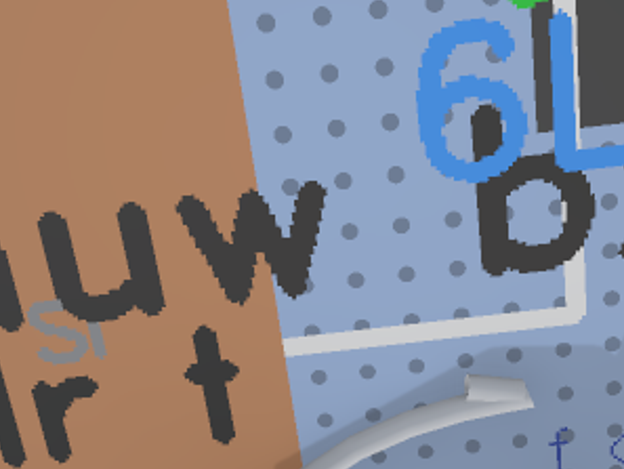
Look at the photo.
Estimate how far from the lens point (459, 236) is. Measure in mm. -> about 128 mm
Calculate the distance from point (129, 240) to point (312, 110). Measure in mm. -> about 40 mm
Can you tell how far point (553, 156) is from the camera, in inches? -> about 4.9 in
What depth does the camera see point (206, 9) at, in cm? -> about 12.0 cm
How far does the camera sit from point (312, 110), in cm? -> about 12.4 cm
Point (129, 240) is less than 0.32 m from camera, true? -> yes
